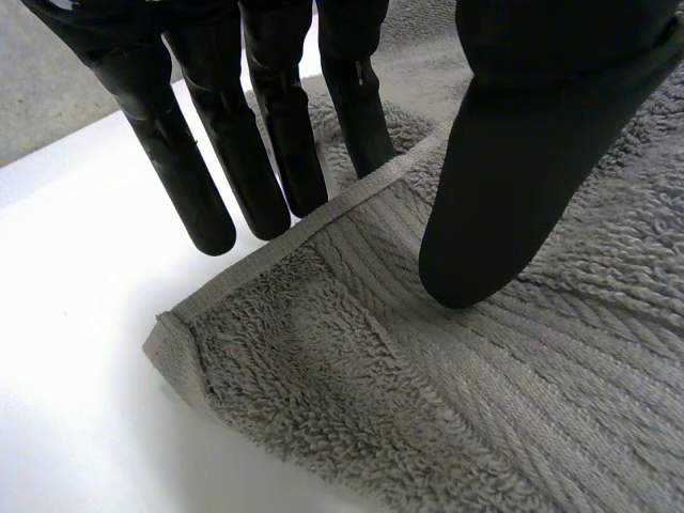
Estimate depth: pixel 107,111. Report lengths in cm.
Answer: 51.6 cm, roughly.
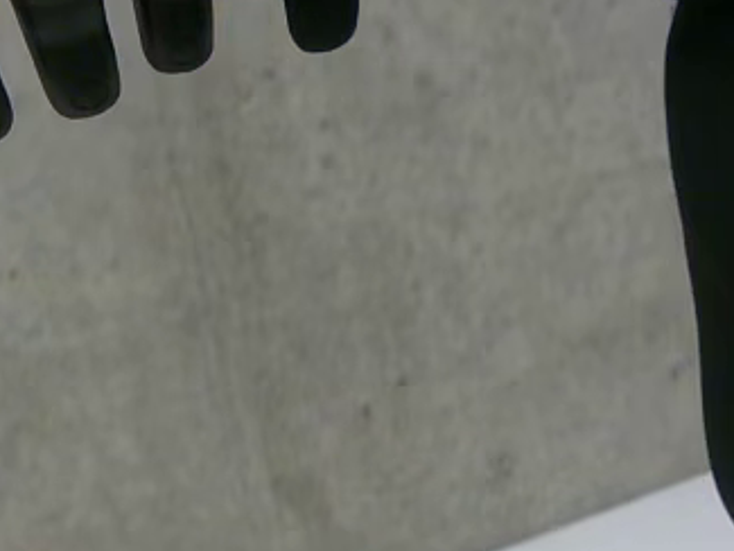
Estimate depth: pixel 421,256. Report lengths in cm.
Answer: 73.1 cm, roughly.
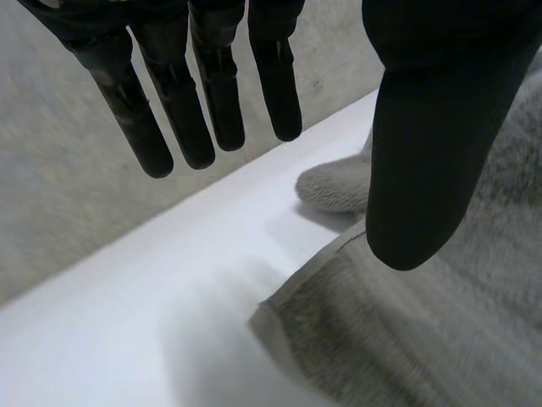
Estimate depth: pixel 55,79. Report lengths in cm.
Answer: 50.2 cm, roughly.
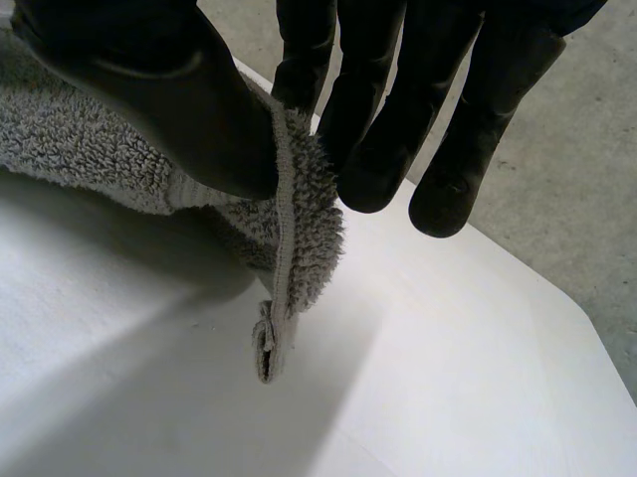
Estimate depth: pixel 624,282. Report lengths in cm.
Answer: 59.6 cm, roughly.
